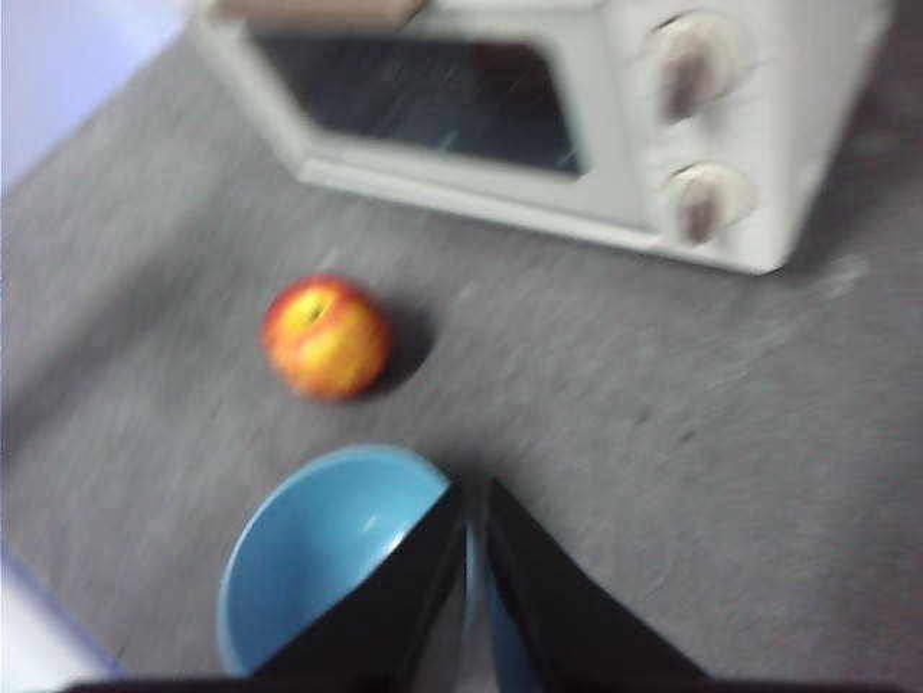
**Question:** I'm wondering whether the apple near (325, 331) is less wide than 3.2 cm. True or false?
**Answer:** false

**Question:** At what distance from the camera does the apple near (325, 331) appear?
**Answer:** About 36.4 cm from the camera.

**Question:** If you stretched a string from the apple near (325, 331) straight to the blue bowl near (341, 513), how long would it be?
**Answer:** Straight line: 10.0 cm.

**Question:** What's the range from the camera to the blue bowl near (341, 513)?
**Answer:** I'd say 33.8 cm.

